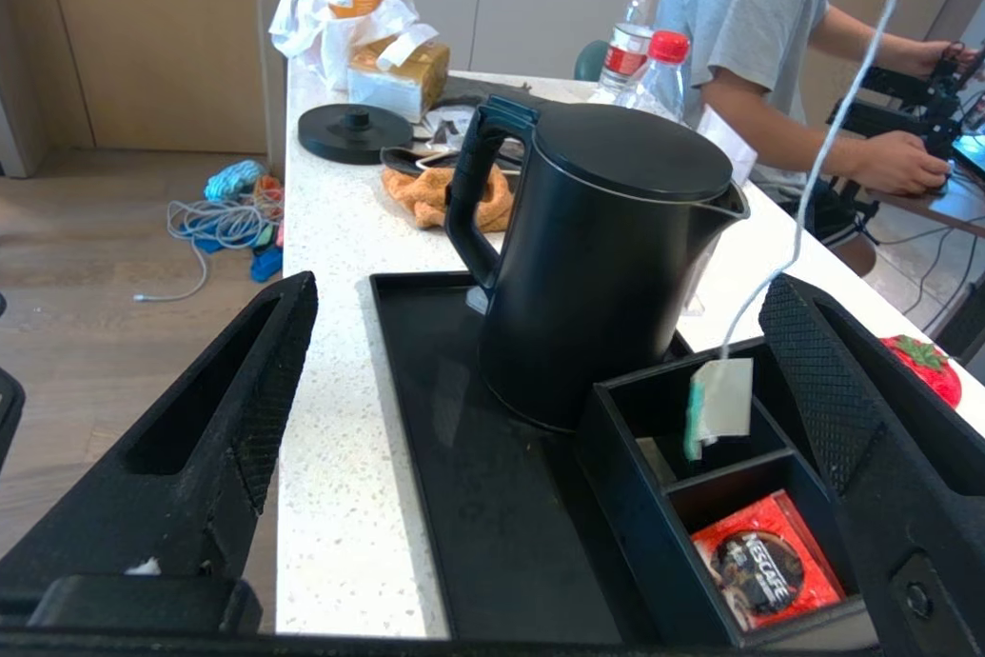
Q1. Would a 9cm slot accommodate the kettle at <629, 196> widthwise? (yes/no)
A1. No

